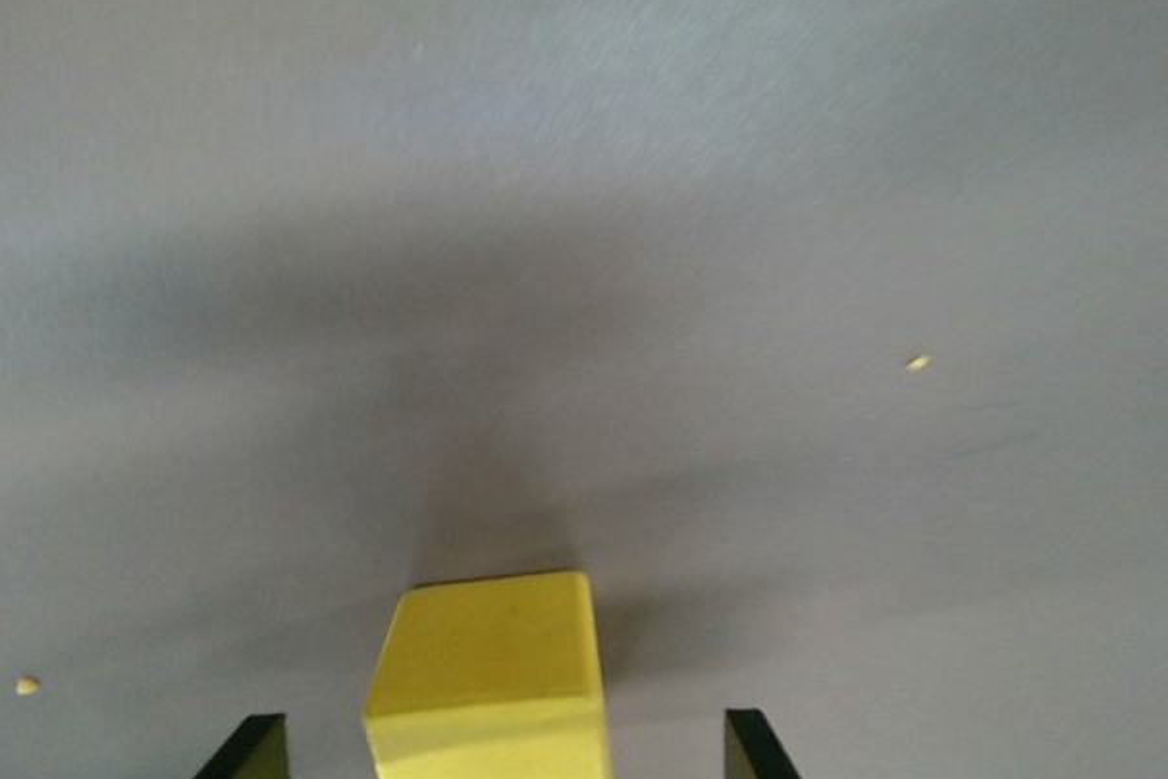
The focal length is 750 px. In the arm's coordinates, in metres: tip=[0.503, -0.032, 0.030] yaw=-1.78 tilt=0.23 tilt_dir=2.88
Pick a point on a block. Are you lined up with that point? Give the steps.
Block: at (498, 722)
Going straight down, the gripper lands at: (506, 725)
Gap right in the picture ≈ -0.001 m
Gap up in the picture ≈ 0.007 m
Picture right, in the arm's axes = (cos(yaw), sin(yaw)) = (cos(-1.78), sin(-1.78)) = (-0.208, -0.978)
Picture up, in the arm's axes = (-sin(yaw), cos(yaw)) = (0.978, -0.208)
Move = gap right × picture right + gap up × picture up = -0.001 × (-0.208, -0.978) + 0.007 × (0.978, -0.208) = (0.007, 0.000) m
Target = tip + move = (0.503, -0.032) + (0.007, 0.000) = (0.510, -0.032) m
Length of the move = √(0.007² + 0.000²) = 0.007 m
Lined up (within 0.02 m)? 0.007 < 0.02, so yes
